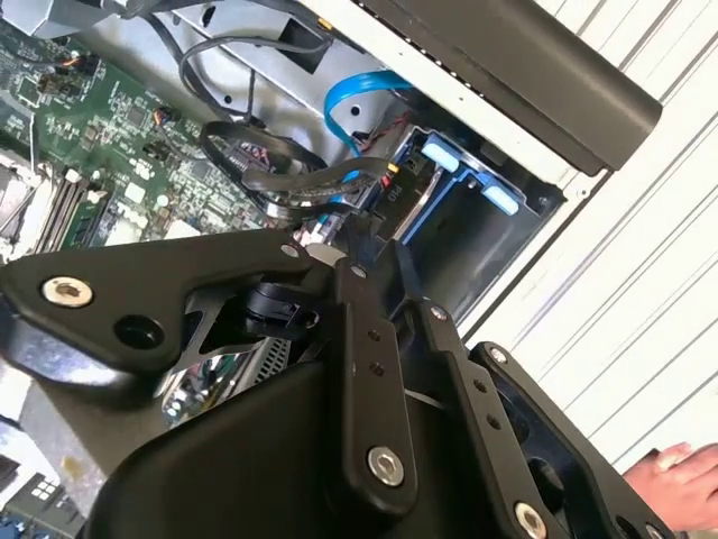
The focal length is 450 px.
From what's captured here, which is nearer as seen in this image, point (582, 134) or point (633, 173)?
point (582, 134)

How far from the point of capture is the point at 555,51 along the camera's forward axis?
0.533 ft

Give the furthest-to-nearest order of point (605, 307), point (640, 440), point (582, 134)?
1. point (640, 440)
2. point (605, 307)
3. point (582, 134)

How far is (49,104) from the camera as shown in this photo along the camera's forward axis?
1.076 ft

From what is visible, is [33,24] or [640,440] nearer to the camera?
[33,24]

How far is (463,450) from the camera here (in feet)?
0.257

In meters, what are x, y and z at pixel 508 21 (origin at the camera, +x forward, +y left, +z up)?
(0.160, -0.055, 0.089)

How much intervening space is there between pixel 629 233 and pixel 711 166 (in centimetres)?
7.0

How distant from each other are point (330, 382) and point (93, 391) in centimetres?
3.9

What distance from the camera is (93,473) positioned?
61mm

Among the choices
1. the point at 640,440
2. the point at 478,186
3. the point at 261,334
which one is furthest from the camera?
the point at 640,440

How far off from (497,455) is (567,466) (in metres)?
0.028

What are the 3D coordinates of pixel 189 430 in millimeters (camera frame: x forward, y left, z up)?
(65, 25, -24)

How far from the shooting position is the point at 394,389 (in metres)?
0.082

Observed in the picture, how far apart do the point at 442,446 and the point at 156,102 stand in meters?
0.327

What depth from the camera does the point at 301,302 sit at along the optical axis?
110 millimetres

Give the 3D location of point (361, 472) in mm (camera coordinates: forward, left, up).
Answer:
(62, -1, -29)

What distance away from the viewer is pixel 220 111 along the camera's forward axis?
320 millimetres

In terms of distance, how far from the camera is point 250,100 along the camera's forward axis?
308mm

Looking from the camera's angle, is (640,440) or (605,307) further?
(640,440)

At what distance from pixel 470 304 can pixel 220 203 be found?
0.712ft

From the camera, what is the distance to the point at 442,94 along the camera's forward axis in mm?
167

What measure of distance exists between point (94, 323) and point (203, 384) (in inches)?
10.97
